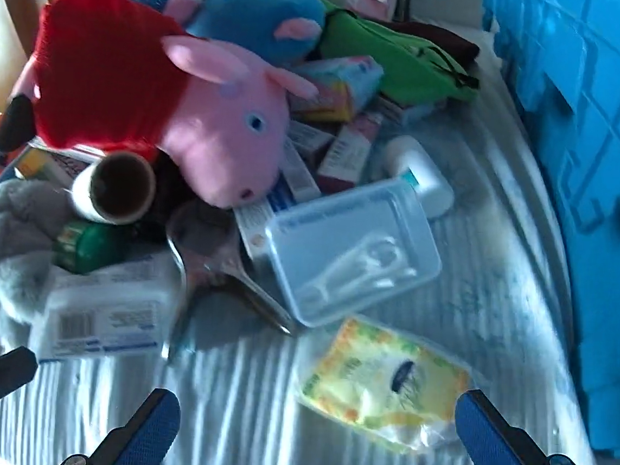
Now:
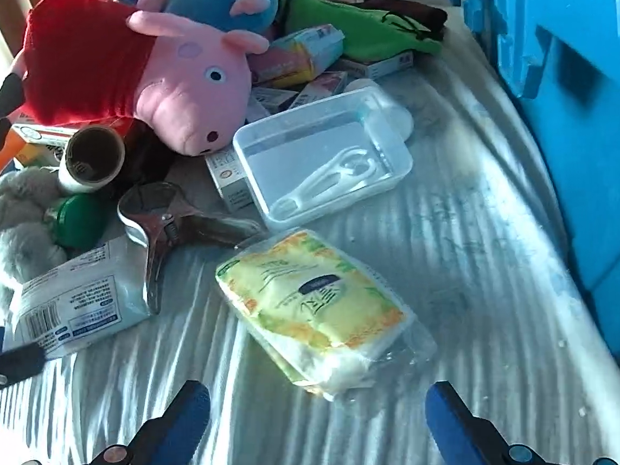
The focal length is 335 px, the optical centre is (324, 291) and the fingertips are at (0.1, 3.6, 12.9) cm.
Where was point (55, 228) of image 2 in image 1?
[72, 259]
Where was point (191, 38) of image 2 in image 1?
[234, 72]
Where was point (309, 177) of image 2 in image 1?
[336, 263]
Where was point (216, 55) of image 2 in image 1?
[258, 96]
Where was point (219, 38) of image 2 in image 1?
[262, 72]
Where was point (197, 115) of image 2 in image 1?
[234, 173]
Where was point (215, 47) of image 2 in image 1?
[258, 86]
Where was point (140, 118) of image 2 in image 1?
[167, 153]
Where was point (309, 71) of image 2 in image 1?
[347, 111]
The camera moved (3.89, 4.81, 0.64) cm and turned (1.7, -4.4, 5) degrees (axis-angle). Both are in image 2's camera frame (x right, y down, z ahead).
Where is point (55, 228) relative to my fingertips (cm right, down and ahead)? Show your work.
In image 1: (72, 259)
Lens distortion: too large to triangulate
Depth ≈ 18.8 cm
Right of the camera ≈ -20.1 cm
Down from the camera ≈ -4.7 cm
Offset = (right, down, depth) - fingertips = (-20.1, -4.7, 18.8) - (0.1, 3.6, 12.9) = (-20.2, -8.3, 5.9) cm
Would closing now pinch that exact spot? no
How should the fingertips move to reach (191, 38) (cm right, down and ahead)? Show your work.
In image 1: (234, 72)
Lens distortion: too large to triangulate
Depth ≈ 16.7 cm
Right of the camera ≈ -9.1 cm
Down from the camera ≈ -17.3 cm
Offset = (right, down, depth) - fingertips = (-9.1, -17.3, 16.7) - (0.1, 3.6, 12.9) = (-9.2, -20.9, 3.8) cm
Would closing now pinch that exact spot? no
